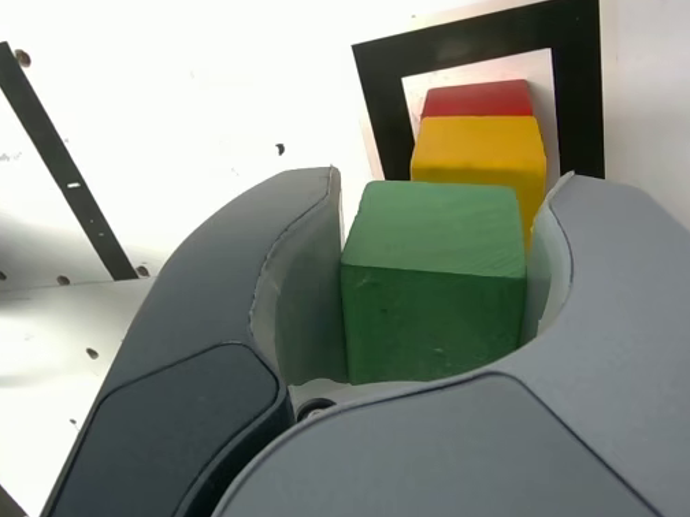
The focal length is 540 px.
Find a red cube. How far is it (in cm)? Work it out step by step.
Location: (475, 100)
Edges: (424, 102), (532, 97)
Apparent span = √((532 - 424)² + (102 - 97)²) = 108 px
Real span ≈ 4.1 cm
Depth = focal length × real span / apparent span = 540 × 4.1 / 108 = 20.5 cm
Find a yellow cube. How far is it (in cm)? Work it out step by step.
Location: (478, 157)
Edges: (414, 149), (544, 185)
Apparent span = √((544 - 414)² + (185 - 149)²) = 135 px
Real span ≈ 4.2 cm
Depth = focal length × real span / apparent span = 540 × 4.2 / 135 = 16.8 cm
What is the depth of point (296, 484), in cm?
5.4
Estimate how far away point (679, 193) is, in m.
0.23
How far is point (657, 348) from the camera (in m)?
0.06
